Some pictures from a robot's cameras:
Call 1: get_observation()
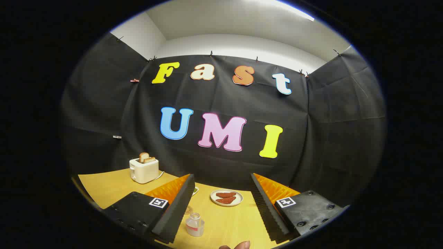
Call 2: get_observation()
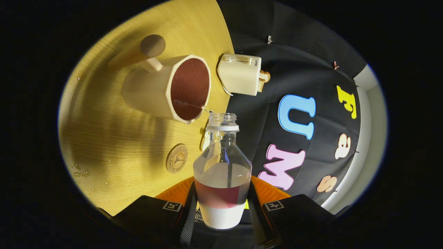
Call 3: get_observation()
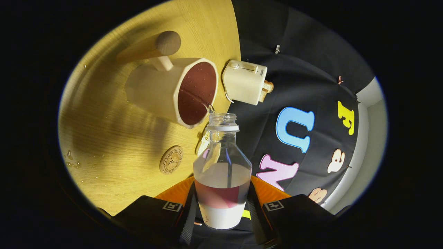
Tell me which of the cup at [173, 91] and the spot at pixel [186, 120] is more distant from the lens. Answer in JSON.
{"answer": "spot at pixel [186, 120]"}

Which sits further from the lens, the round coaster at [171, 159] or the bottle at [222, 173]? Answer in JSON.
{"answer": "round coaster"}

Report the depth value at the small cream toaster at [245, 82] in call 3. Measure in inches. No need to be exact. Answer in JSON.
{"answer_in": 14}

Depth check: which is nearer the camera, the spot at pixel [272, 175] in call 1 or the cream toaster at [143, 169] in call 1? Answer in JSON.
{"answer": "cream toaster at [143, 169] in call 1"}

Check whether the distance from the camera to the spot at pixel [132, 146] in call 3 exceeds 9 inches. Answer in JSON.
{"answer": false}

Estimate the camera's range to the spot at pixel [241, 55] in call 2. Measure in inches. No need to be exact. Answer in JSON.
{"answer_in": 13}

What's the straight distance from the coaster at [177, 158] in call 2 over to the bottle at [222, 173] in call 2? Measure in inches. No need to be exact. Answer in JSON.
{"answer_in": 8}

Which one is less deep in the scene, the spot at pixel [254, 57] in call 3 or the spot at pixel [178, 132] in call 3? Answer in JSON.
{"answer": "spot at pixel [178, 132] in call 3"}

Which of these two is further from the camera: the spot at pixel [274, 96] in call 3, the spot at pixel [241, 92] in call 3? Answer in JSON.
{"answer": "spot at pixel [274, 96] in call 3"}

